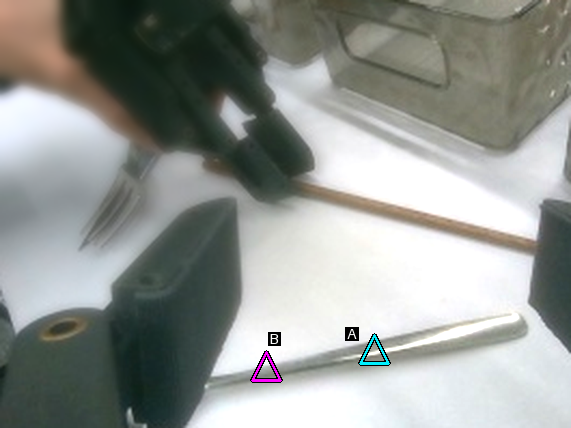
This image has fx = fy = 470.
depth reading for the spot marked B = 19.9 cm
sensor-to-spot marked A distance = 18.6 cm
